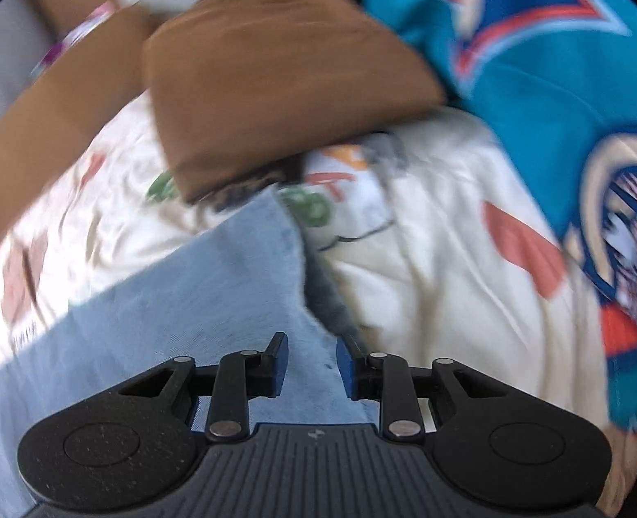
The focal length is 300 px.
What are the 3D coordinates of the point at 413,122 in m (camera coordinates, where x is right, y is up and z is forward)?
(0.100, 0.145, 0.287)

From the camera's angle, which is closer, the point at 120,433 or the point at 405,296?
the point at 120,433

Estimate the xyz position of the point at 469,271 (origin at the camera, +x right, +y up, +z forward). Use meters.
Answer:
(0.122, -0.010, 0.223)

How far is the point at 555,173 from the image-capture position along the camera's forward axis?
174mm

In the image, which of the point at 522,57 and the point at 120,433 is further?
the point at 522,57

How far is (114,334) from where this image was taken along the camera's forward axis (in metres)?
0.245

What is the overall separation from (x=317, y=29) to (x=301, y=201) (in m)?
0.209

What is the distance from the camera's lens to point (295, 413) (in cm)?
19.4

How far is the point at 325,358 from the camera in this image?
0.676 ft

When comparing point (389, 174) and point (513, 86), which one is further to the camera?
point (389, 174)

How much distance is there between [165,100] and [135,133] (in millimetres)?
204

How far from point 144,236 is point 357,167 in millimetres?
229

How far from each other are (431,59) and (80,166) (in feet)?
1.987

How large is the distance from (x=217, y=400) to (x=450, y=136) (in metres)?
0.318

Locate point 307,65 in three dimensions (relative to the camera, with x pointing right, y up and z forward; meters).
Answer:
(-0.012, 0.194, 0.258)

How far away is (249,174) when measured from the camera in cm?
26.8

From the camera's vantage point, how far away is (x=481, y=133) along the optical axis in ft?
0.873

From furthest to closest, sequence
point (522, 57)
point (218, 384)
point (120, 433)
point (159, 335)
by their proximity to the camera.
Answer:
1. point (159, 335)
2. point (522, 57)
3. point (218, 384)
4. point (120, 433)

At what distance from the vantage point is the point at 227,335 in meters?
0.231

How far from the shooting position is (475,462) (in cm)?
4.1

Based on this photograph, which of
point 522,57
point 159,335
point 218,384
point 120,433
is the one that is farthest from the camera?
point 159,335

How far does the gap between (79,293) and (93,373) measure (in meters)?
0.114

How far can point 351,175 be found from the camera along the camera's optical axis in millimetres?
272
